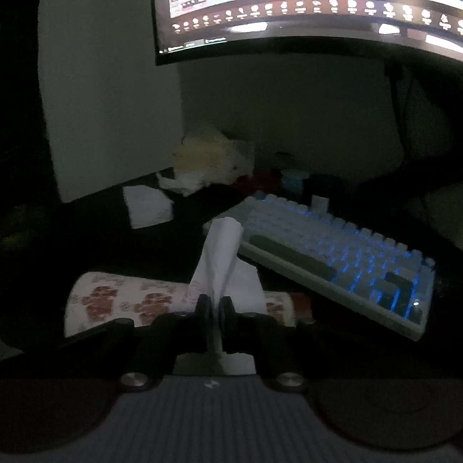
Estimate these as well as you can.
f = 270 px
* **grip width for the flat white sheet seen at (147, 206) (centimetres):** 7.7
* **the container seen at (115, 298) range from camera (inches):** 6.7
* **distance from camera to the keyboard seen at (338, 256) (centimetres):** 30.2
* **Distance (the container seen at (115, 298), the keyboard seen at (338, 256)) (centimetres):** 25.7
